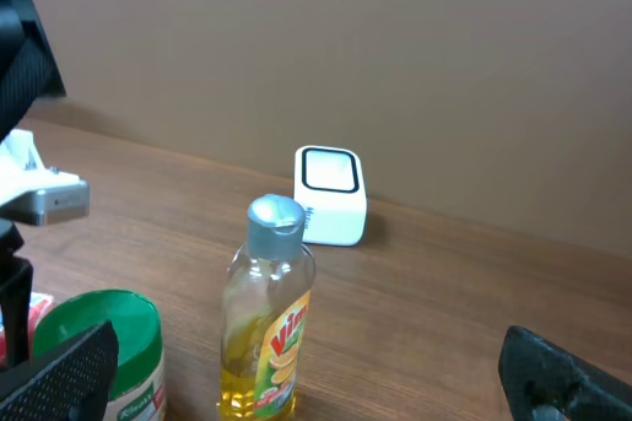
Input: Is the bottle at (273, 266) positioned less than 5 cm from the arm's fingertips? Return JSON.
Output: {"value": false}
